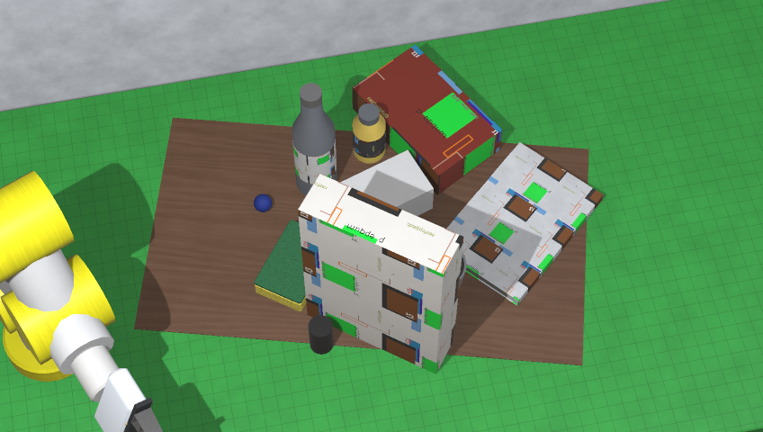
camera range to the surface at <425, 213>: 2.30 meters
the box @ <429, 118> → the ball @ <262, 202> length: 0.27 meters
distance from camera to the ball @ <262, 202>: 2.28 meters
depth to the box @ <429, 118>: 2.32 meters
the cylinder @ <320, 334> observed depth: 2.15 meters
